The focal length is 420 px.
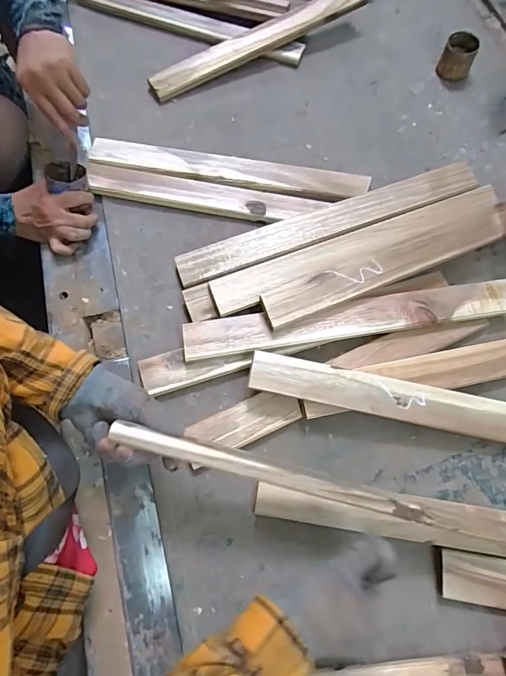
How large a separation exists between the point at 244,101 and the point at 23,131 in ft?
1.223

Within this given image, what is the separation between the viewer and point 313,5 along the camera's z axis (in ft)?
2.619

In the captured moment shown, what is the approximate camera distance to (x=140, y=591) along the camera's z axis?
1.512 feet

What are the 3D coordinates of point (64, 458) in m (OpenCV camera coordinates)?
(-0.191, 0.122, 0.422)

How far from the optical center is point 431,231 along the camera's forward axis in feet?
1.921

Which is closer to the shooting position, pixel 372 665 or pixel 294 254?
pixel 372 665

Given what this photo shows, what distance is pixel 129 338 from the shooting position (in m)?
0.571

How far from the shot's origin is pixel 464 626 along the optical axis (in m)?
0.475

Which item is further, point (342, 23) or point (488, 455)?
point (342, 23)

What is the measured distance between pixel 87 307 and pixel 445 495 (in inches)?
21.12

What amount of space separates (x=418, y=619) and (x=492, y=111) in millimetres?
836

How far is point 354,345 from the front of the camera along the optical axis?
22.52 inches

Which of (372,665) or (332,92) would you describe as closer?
(372,665)

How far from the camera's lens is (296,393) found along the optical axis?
50.4 cm

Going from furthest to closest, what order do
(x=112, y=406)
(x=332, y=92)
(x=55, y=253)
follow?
(x=332, y=92) → (x=55, y=253) → (x=112, y=406)

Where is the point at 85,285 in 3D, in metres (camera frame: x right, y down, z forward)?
(-0.241, -0.075, 0.601)

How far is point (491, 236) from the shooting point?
59.3cm

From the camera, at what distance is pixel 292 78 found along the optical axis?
78.7 centimetres

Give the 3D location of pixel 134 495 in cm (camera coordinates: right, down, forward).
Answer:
(-14.2, 18.9, 49.9)

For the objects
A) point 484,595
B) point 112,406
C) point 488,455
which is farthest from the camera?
point 488,455

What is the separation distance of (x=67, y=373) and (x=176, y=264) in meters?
0.248

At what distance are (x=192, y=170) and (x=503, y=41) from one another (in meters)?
0.718

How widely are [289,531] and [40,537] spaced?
0.275 m
